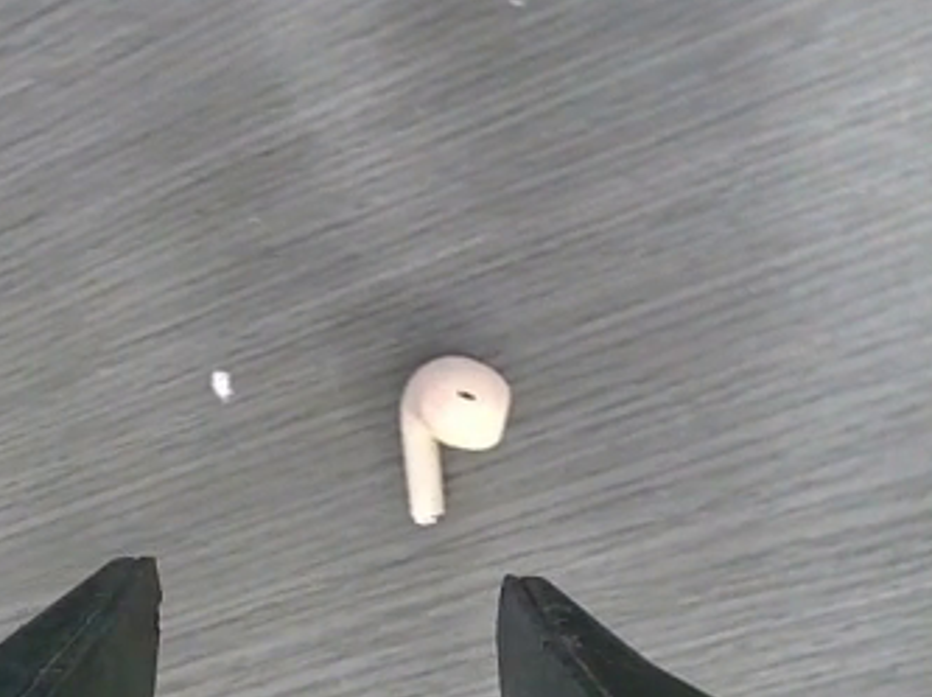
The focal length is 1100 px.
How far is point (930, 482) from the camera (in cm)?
18.7
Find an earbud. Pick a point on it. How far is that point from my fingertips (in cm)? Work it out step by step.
Where the fingertips would meet: pixel (325, 609), depth ≈ 14.9 cm
Earbud: pixel (457, 401), depth ≈ 18.3 cm
Ahead = object depth - fingertip depth = 18.3 - 14.9 = 3.4 cm
Right of the fingertips ≈ 2.1 cm
Down from the fingertips ≈ -3.1 cm
Straight-line distance = √(ahead² + right² + down²) = √(3.4² + 2.1² + (-3.1)²) = 5.1 cm
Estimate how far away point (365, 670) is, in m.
0.213
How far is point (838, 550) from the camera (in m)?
0.193
